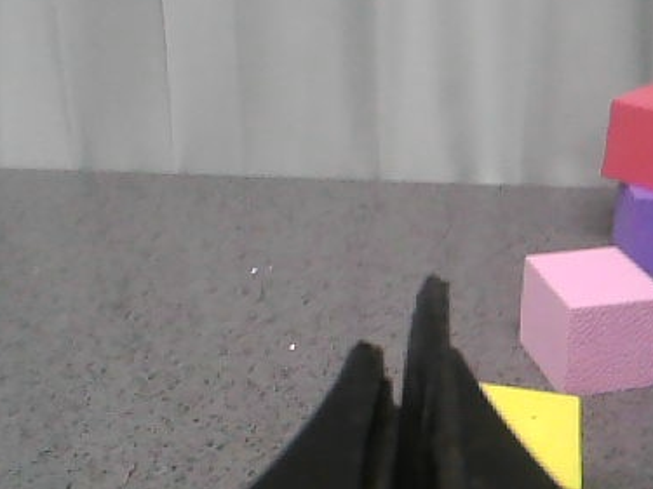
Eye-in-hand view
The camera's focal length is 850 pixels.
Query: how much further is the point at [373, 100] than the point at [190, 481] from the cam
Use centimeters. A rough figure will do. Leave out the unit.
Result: 32
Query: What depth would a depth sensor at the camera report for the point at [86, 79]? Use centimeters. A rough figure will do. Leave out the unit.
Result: 77
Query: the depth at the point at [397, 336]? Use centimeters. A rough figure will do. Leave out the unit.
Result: 54
